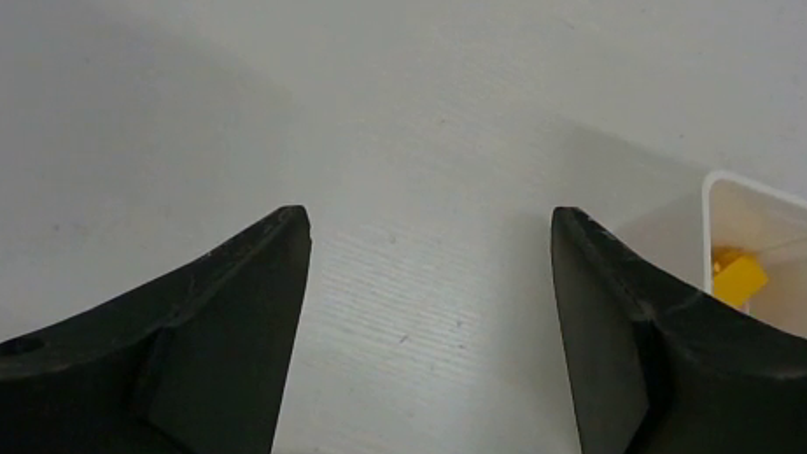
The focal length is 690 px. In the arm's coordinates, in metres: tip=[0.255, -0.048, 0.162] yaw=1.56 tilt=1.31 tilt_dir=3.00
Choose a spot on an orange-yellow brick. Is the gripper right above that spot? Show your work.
Orange-yellow brick: at (739, 279)
Spot straight below the gripper: (283, 318)
Error right in the image ≈ 0.227 m
Error up in the image ≈ 0.029 m
Image right, in the arm's axes = (cos(yaw), sin(yaw)) = (cos(1.56), sin(1.56)) = (0.011, 1.000)
Image up, in the arm's axes = (-sin(yaw), cos(yaw)) = (-1.000, 0.011)
Move = error right · image right + error up · image up = 0.227 · (0.011, 1.000) + 0.029 · (-1.000, 0.011) = (-0.027, 0.227) m
New position = tip + move = (0.255, -0.048) + (-0.027, 0.227) = (0.228, 0.179) m
Distance to move = √((-0.027)² + 0.227²) = 0.229 m
Lined up (within 0.02 m)? 0.229 ≥ 0.02, so no
